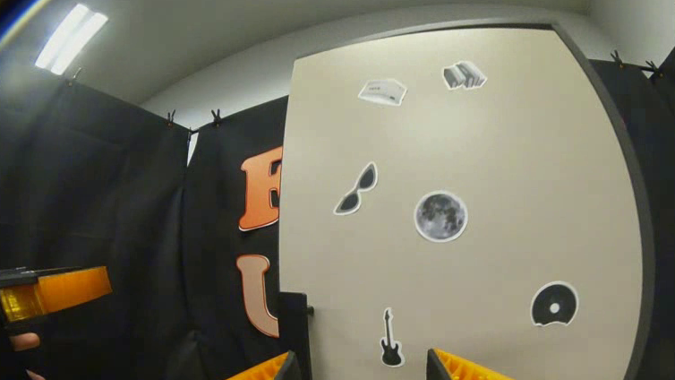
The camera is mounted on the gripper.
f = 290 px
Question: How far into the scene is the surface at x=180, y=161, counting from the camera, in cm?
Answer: Roughly 91.5 cm from the viewpoint.

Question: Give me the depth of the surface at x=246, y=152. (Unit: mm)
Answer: 865 mm or so.

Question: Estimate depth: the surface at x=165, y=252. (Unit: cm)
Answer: 77.8 cm.

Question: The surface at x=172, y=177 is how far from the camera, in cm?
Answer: 86.7 cm, roughly.

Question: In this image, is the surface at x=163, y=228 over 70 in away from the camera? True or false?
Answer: False.

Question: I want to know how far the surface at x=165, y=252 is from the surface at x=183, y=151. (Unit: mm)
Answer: 408 mm

